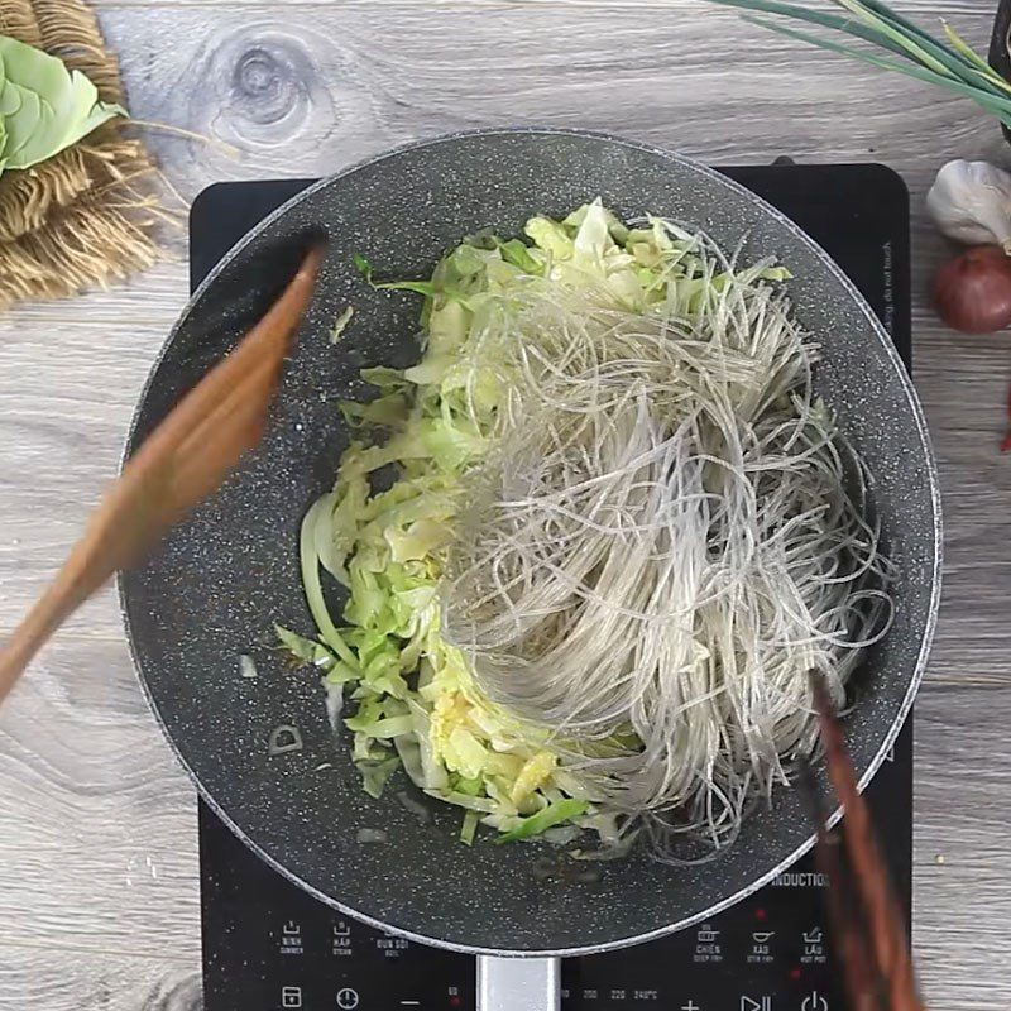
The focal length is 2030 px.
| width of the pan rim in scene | 28.7 cm |
